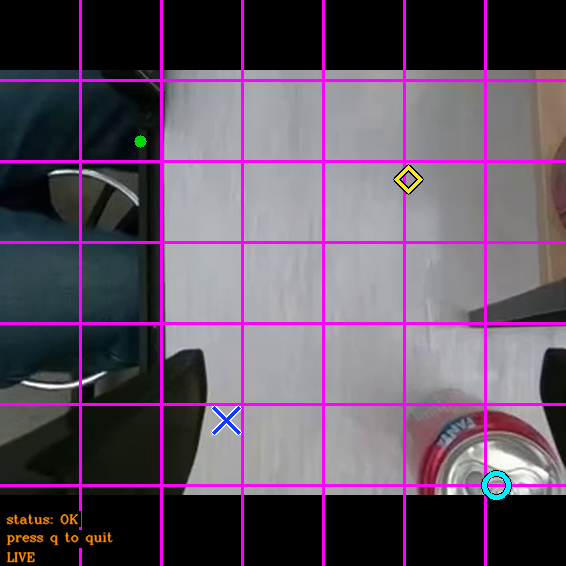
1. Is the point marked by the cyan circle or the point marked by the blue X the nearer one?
The point marked by the cyan circle
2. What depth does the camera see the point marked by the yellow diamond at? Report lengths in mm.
~360 mm
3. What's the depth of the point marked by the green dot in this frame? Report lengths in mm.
~397 mm
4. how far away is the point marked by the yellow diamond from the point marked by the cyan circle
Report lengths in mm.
~216 mm
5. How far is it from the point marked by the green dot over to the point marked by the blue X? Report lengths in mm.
~213 mm
